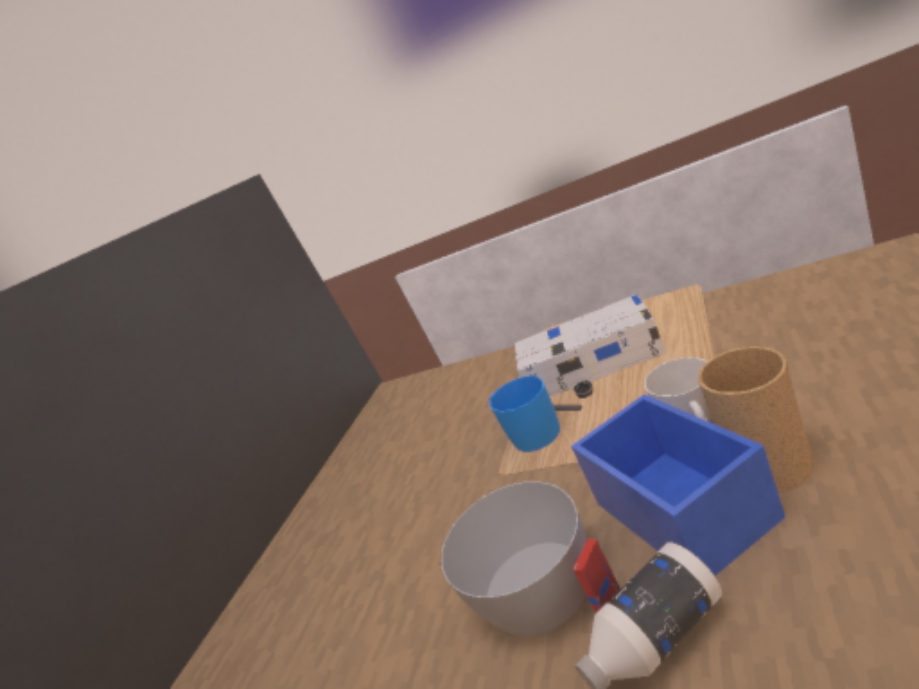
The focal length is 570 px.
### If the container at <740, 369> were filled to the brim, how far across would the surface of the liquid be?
8 cm

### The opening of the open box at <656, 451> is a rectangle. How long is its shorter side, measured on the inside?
10 cm

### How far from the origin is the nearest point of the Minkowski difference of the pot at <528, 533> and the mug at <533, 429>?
17 cm

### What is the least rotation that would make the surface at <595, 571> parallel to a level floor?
90 deg

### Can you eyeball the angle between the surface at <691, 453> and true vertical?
0 deg

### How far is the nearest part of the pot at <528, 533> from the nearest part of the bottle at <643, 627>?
4 cm

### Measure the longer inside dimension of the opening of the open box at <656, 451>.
16 cm

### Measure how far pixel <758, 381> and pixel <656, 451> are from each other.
16 cm

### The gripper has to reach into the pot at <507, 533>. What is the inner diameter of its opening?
16 cm

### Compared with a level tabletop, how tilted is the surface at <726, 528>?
90 deg

